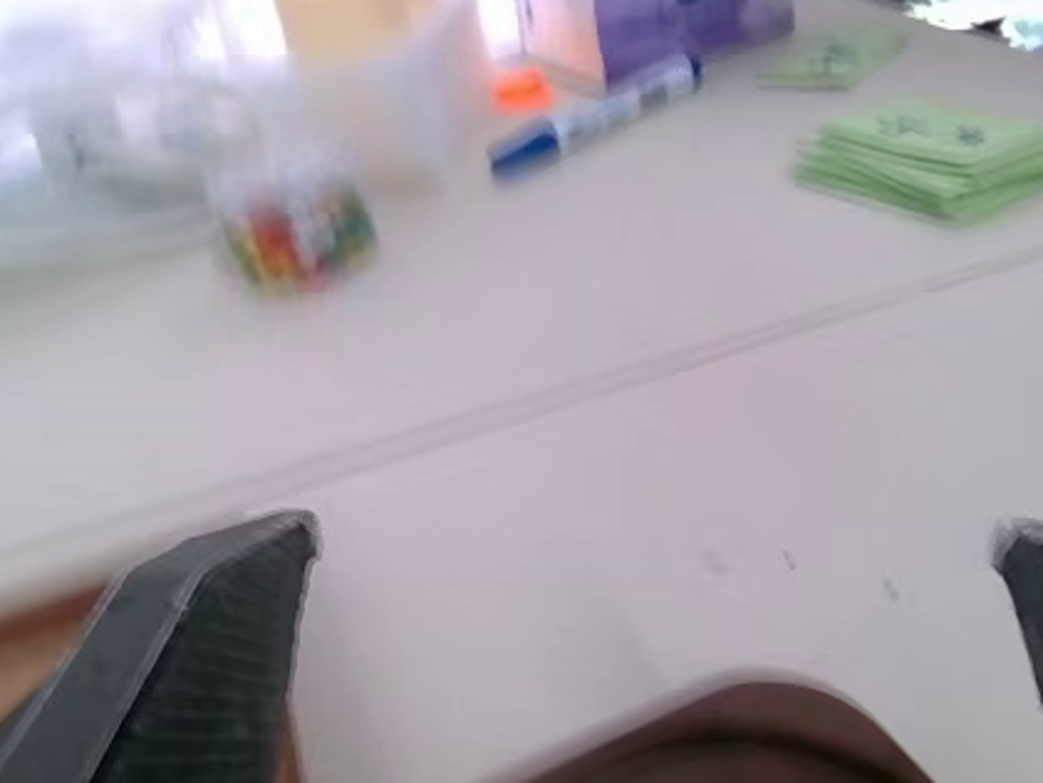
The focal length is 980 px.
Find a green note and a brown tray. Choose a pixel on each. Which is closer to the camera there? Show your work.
Green note: pixel (833, 58), depth ≈ 49.2 cm
Brown tray: pixel (712, 769), depth ≈ 17.5 cm
Comparison: 17.5 < 49.2
Closer to the camera: brown tray
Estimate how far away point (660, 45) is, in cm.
49.9
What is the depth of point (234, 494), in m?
0.286
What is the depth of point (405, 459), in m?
0.283
